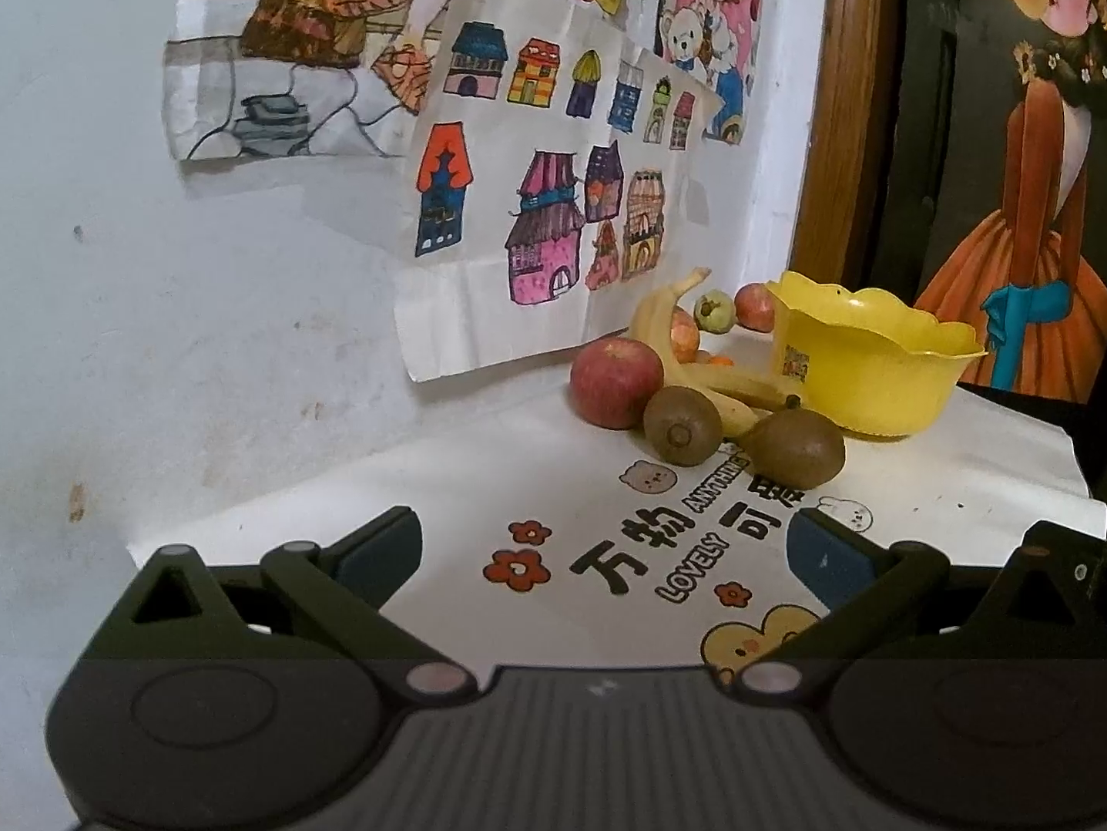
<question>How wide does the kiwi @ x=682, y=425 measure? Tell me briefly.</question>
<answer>I'd estimate 1.9 inches.</answer>
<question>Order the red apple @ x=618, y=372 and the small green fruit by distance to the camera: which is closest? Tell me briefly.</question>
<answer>Should be the red apple.</answer>
